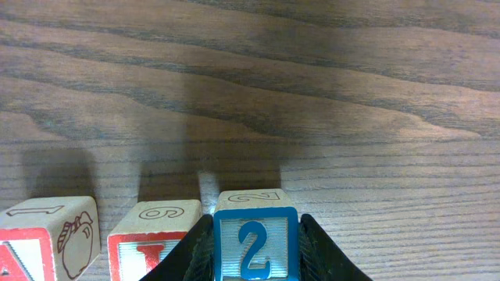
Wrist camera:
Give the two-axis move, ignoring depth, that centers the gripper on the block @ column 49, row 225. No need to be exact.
7 centimetres left, then 1 centimetre up
